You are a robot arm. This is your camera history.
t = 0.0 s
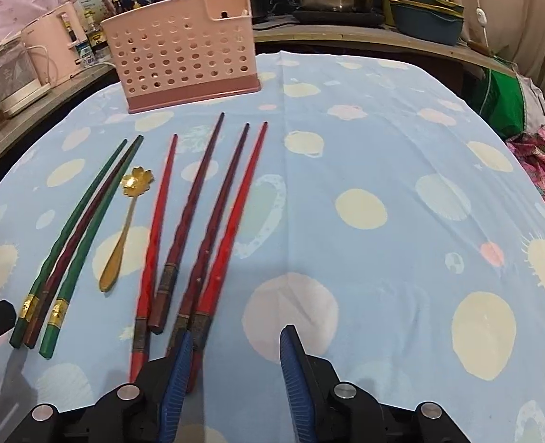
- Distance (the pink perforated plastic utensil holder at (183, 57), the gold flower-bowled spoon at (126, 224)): 245 mm
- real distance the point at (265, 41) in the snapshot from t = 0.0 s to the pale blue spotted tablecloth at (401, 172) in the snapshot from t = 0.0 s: 601 mm
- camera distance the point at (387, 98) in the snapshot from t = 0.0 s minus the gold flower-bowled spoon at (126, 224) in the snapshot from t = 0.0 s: 132 mm
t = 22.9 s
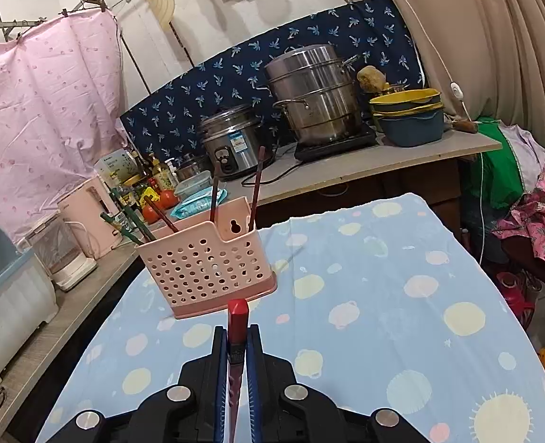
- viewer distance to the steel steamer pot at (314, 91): 858 mm
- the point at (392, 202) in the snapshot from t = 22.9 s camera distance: 584 mm
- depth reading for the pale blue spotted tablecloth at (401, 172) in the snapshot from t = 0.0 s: 210 mm
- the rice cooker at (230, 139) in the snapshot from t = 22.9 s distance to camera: 1056 mm
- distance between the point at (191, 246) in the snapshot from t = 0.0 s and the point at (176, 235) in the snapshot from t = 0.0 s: 14 mm
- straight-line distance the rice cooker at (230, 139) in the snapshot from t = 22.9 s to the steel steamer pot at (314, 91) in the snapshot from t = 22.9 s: 362 mm
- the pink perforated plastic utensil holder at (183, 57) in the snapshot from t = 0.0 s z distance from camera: 317 mm
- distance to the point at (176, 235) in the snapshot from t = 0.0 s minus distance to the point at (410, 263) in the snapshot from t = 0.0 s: 26 mm
